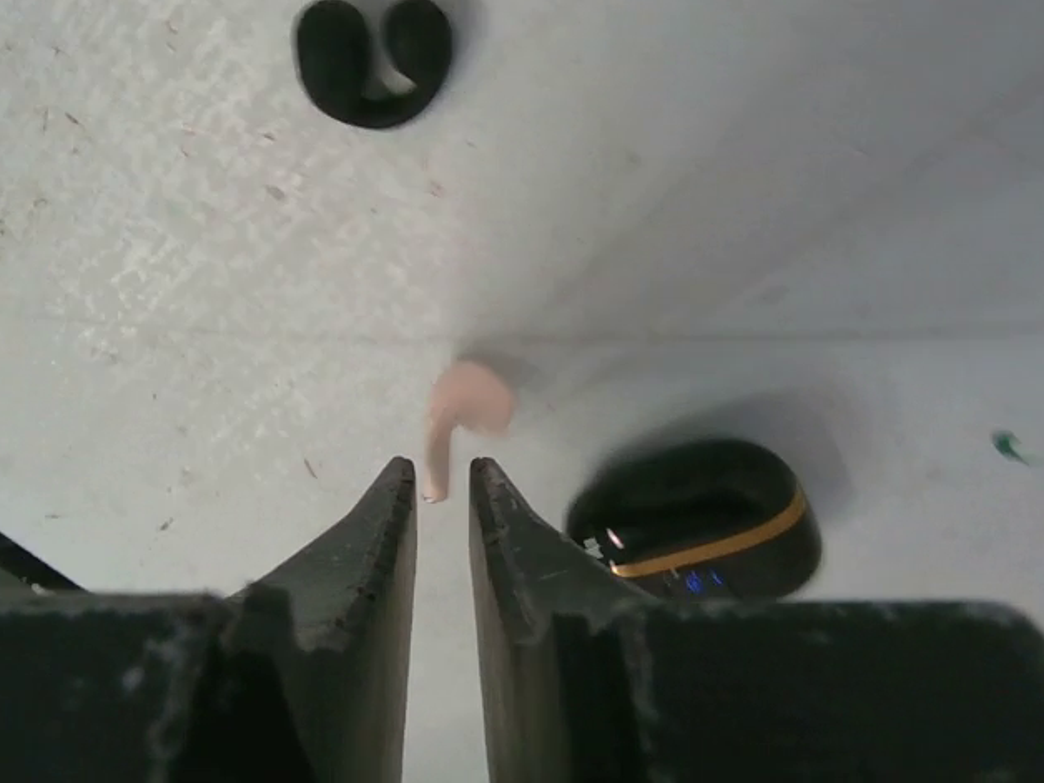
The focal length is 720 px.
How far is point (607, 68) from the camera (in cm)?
12.1
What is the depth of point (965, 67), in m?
0.112
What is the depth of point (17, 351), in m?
0.184
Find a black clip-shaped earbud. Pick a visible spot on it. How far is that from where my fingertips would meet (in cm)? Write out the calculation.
Where the fingertips would meet: pixel (439, 471), depth ≈ 14.9 cm
Black clip-shaped earbud: pixel (331, 30), depth ≈ 11.8 cm
Ahead = object depth - fingertip depth = 11.8 - 14.9 = -3.1 cm
Right of the fingertips ≈ -1.8 cm
Down from the fingertips ≈ -7.6 cm
Distance = sqrt(ahead^2 + right^2 + down^2) = sqrt((-3.1)^2 + (-1.8)^2 + (-7.6)^2) = 8.4 cm
